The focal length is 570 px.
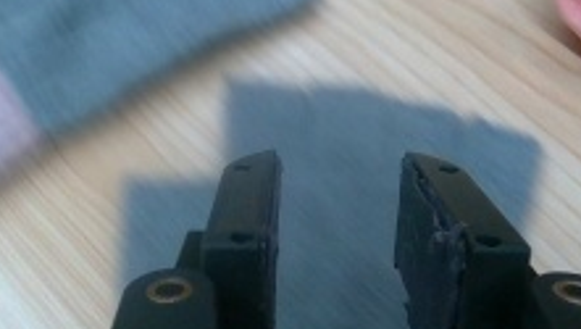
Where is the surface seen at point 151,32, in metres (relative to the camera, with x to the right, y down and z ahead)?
(-0.044, -0.041, 0.180)

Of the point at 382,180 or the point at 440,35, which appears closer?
the point at 382,180

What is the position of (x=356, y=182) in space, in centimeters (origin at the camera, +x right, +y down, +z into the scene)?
(1.9, 0.5, 16.7)

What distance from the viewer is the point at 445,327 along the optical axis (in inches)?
3.04

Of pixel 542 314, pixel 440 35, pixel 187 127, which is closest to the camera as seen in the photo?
pixel 542 314

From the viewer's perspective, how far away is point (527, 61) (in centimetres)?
19.3

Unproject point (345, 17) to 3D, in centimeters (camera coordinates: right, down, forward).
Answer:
(1.9, -5.1, 20.0)

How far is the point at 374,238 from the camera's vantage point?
0.520ft

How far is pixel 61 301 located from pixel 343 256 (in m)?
0.08

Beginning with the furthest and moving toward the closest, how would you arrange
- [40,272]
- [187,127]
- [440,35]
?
1. [440,35]
2. [187,127]
3. [40,272]

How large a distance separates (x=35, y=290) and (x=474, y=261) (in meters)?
0.12

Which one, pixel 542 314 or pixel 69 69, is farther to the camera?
pixel 69 69

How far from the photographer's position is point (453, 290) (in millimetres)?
75

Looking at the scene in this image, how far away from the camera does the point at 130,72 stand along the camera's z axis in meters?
0.17

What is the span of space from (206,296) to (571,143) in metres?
0.15

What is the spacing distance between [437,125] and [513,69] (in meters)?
0.04

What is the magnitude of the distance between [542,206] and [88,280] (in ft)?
0.43

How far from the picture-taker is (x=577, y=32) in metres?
0.18

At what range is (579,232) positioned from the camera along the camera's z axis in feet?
0.54

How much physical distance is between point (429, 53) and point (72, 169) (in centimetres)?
12.1

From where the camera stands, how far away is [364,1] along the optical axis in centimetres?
20.3

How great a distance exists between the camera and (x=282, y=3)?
0.19m

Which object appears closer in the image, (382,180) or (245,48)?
(382,180)
